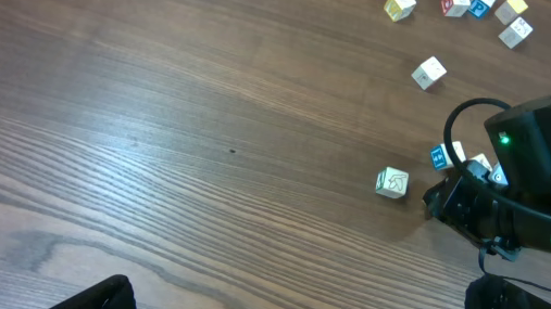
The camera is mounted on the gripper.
Question: Grasp planning: width of the bird cube near [391, 179]?
(A) 5.6 inches
(B) 2.9 inches
(C) 1.5 inches
Answer: C

Question: Can you measure the bird cube near [391, 179] to the horse cube near [454, 1]?
(A) 96.5 inches
(B) 12.4 inches
(C) 24.6 inches
(D) 48.8 inches
Answer: B

Question: Could you figure out which of the bird cube near [391, 179] and the horse cube near [454, 1] is farther away?
(A) the bird cube
(B) the horse cube
Answer: B

